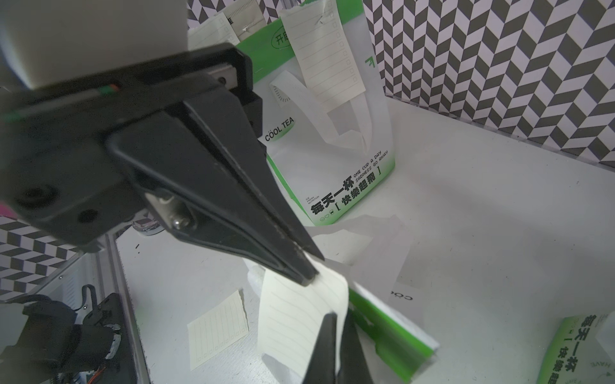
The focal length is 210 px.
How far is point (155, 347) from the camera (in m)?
0.362
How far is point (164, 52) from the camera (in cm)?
8.6
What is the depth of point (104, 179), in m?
0.076
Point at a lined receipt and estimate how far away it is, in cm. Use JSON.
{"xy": [312, 24], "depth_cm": 23.7}
